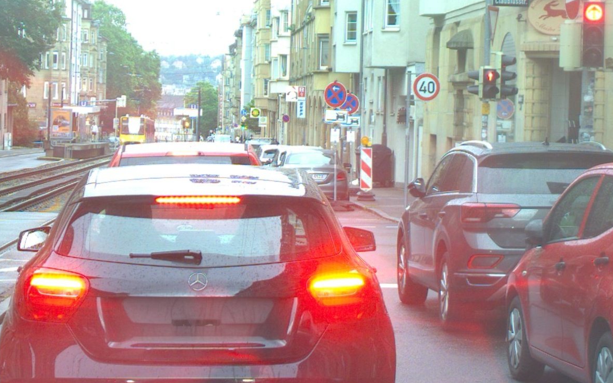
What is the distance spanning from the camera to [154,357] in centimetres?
755

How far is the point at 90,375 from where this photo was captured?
7.54 meters

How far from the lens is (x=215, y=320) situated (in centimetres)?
754

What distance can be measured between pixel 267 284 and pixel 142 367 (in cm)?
64

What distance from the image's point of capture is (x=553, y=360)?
36.2 feet

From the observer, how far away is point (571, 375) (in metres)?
10.6

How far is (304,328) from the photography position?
7.61 meters

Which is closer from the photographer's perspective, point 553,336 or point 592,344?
point 592,344

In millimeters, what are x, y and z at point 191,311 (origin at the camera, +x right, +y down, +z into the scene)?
(-486, 505, 7577)

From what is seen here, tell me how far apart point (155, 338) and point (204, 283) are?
0.31 metres

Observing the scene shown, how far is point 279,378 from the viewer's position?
24.9 feet

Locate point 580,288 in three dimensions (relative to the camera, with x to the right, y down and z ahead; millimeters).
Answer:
(1551, 547, 10213)

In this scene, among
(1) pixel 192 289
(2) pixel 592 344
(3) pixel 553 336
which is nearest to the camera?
(1) pixel 192 289

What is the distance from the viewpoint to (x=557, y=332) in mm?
10882

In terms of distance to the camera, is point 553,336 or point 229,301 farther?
point 553,336

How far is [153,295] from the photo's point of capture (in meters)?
7.57

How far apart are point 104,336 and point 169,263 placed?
409mm

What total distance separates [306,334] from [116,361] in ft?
2.70

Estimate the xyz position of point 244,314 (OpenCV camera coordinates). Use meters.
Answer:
(-0.26, 0.52, 7.57)

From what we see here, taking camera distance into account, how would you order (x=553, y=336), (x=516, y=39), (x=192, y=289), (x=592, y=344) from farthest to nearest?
(x=516, y=39) → (x=553, y=336) → (x=592, y=344) → (x=192, y=289)

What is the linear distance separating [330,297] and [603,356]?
2.74m

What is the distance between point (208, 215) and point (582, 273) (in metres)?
3.26
